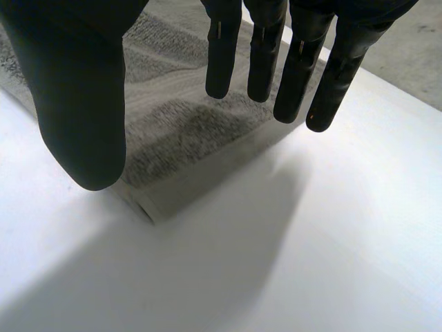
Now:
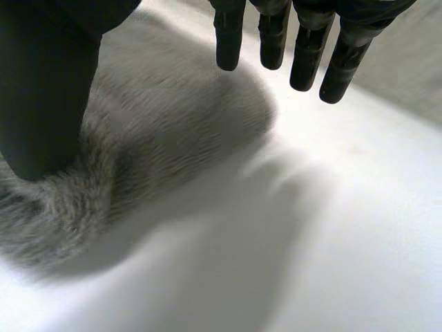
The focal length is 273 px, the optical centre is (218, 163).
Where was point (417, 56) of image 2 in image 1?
out of view
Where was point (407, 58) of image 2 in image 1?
out of view
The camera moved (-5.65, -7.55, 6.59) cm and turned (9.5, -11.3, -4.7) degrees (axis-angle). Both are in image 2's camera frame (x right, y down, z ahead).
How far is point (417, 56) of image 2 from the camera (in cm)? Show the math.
Same point in image 1: out of view, so can't triangulate
Estimated depth ≈ 50.1 cm
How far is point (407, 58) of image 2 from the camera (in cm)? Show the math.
Same point in image 1: out of view, so can't triangulate
Estimated depth ≈ 51.2 cm
